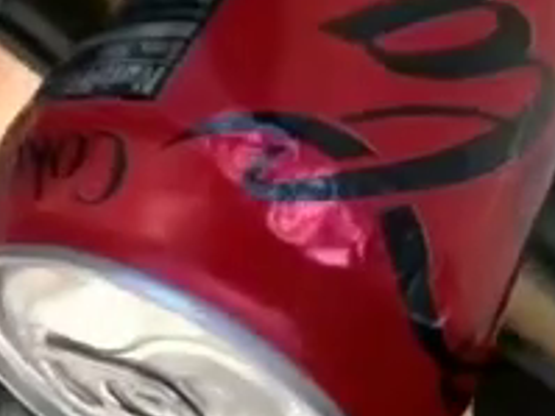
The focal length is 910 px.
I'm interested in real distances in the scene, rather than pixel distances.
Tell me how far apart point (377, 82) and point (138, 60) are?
1.04 inches

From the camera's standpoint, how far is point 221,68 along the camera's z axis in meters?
0.10

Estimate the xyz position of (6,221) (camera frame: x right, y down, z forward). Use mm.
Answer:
(-30, 2, 98)

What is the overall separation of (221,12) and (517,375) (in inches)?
2.05

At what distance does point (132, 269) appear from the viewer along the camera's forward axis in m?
0.09

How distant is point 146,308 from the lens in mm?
92

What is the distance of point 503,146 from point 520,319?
0.16 meters

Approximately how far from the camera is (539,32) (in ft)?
0.40

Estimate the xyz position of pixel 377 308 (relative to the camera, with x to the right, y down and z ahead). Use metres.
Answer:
(0.010, 0.010, 0.096)

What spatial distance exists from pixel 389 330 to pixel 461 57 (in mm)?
34

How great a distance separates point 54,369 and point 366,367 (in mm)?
40

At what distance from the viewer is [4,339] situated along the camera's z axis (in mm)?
110

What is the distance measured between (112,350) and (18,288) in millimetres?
13

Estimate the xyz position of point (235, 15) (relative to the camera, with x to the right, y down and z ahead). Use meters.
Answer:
(-0.005, -0.022, 0.105)

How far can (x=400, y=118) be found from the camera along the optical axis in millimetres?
103

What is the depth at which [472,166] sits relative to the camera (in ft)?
0.35

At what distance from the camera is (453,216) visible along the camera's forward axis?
10.4cm

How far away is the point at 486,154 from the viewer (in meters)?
0.11
